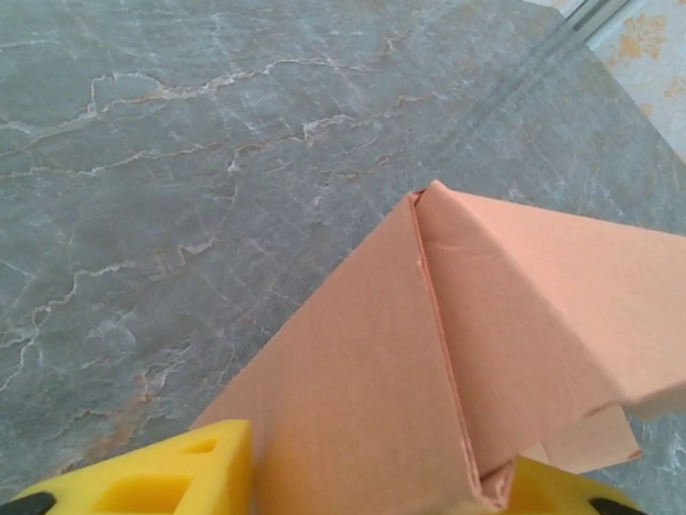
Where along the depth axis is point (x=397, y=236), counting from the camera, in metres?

0.076 metres

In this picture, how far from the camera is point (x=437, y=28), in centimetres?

38.0 centimetres

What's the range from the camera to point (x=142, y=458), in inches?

2.8 inches

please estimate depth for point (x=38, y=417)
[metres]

0.122 metres

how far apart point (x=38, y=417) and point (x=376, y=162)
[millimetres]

184 millimetres

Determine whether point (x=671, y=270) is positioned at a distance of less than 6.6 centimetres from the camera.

nope

